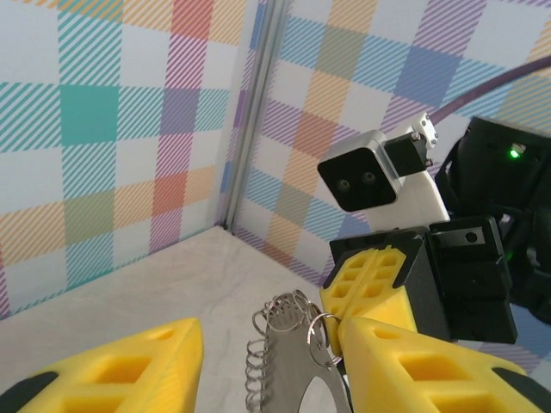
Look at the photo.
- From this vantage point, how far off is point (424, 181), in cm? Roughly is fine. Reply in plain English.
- The distance between the lens and point (424, 181) is 20cm.
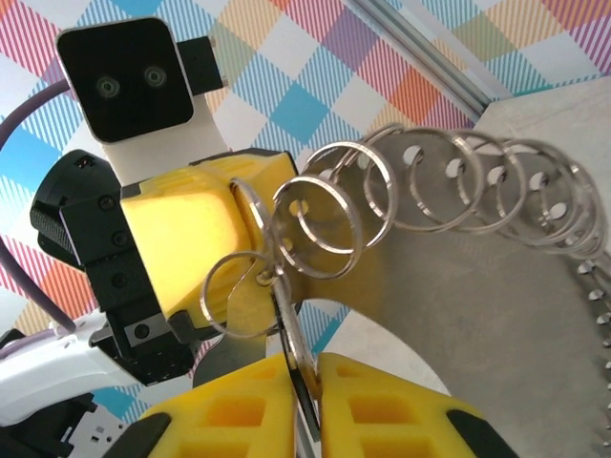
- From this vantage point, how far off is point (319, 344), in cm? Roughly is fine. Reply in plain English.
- The distance between the lens and point (319, 344) is 82cm.
